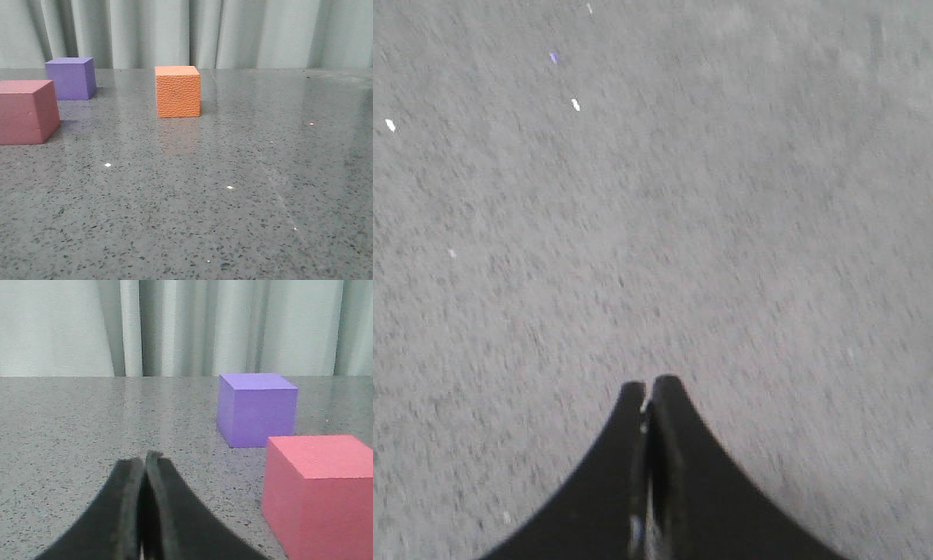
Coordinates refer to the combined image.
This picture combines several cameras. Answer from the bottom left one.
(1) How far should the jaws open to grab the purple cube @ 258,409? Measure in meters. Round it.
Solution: around 0.08 m
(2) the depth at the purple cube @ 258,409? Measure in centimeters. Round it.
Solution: around 40 cm
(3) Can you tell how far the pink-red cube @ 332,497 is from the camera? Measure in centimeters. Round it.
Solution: around 24 cm
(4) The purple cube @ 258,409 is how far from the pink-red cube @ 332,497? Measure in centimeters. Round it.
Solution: around 17 cm
